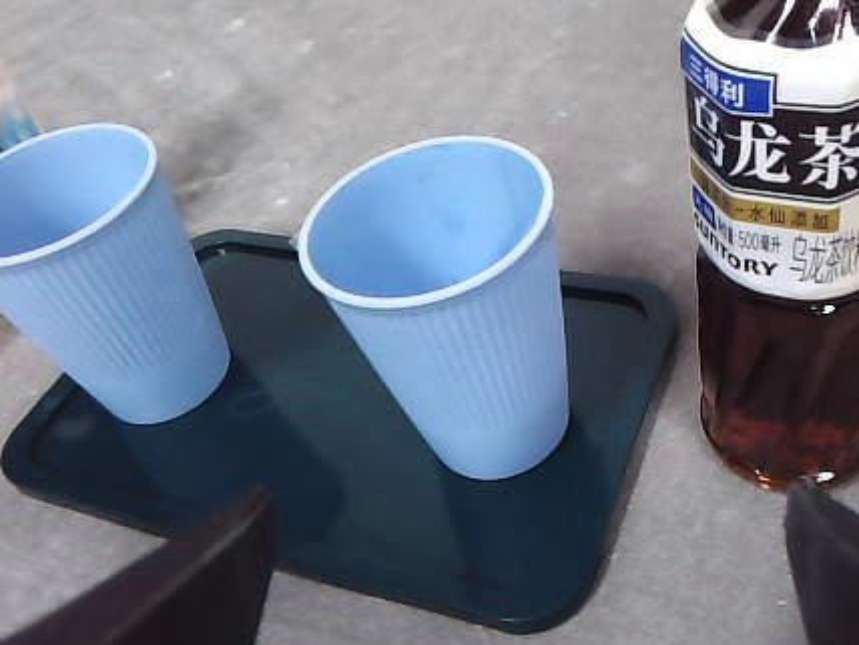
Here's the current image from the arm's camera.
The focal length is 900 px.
Operator: From the viewpoint of someone standing in front of the camera but facing away from the lens, on which side, right or left, does the cups sit relative to the dark bottle at (799,201)?
Robot: left
Operator: Which side of the image has the dark bottle at (799,201) in it, right or left?
Robot: right
Operator: With only the camera's flash as light, would the dark bottle at (799,201) receive more flash light than the cups?
Robot: yes
Operator: The cups gets reached by a sideways scan starting at the image centre if the scan goes which way, left or right?
Robot: left
Operator: Were both items moved onto the same ray from the camera without changing their distances, which would be the occluded one, the cups or the dark bottle at (799,201)?
Robot: the cups
